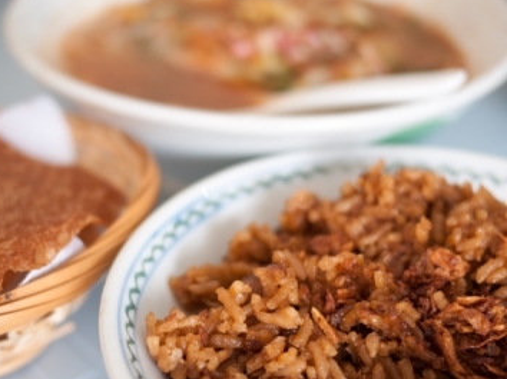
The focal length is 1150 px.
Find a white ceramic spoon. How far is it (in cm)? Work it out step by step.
Location: (367, 92)
Edge pixels: (258, 106), (466, 77)
Size in the image = sqrt((466 - 258)^2 + (106 - 77)^2) = 210 px
Actual size ≈ 8.0 cm
Distance = focal length * actual size / size in the image = 1150 * 8.0 / 210 = 43.8 cm
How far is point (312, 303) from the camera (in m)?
0.351
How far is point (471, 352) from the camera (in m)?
0.343
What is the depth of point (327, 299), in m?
0.349
